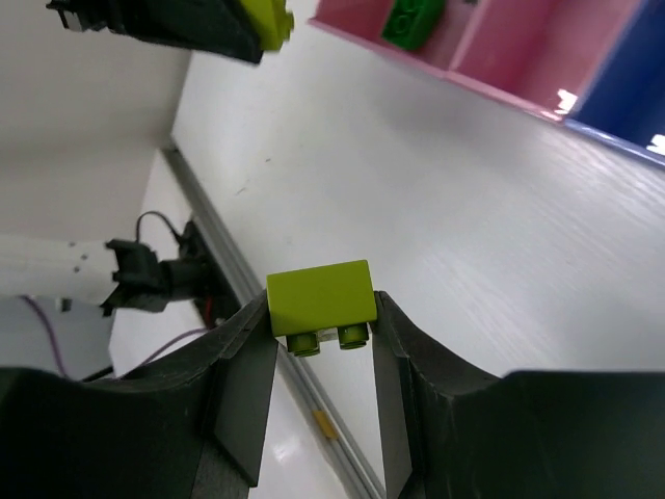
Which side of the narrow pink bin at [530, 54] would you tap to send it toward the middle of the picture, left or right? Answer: right
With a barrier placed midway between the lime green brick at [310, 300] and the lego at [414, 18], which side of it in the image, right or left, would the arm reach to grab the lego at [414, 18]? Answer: right
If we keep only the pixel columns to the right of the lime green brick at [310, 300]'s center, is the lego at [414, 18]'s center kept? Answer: yes
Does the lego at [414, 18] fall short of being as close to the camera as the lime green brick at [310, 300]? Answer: yes
